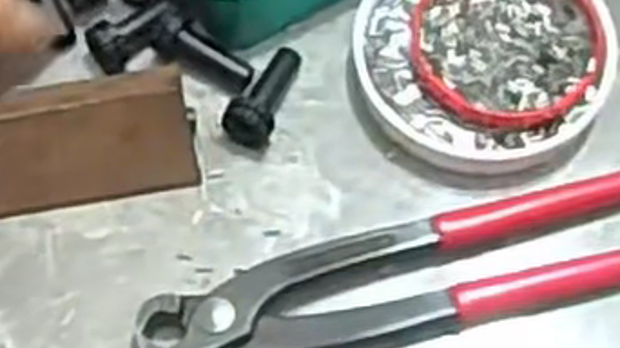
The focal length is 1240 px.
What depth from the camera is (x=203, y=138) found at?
0.44 meters

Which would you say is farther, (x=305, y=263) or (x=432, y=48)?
(x=432, y=48)

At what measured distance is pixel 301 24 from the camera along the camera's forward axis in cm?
45.3

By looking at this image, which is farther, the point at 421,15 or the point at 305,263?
the point at 421,15

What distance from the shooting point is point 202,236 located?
1.387 feet

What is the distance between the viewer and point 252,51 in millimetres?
452

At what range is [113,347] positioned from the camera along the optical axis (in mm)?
408

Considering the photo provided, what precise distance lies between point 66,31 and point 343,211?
125 millimetres

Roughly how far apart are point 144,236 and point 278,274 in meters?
0.05

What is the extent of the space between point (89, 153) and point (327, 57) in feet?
0.31

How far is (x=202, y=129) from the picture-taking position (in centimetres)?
44.3

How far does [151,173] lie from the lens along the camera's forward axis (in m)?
0.43

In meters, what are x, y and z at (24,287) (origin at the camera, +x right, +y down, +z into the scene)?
(-0.097, 0.039, 0.418)

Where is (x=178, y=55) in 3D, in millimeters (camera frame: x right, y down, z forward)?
(-48, -43, 448)

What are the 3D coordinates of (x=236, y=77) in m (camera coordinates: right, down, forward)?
(-0.027, -0.035, 0.446)

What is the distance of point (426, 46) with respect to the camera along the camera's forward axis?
0.45 metres

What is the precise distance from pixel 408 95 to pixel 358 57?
0.02 m

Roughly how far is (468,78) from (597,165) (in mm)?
54

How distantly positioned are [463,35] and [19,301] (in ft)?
0.60

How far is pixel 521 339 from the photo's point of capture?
41.5 cm
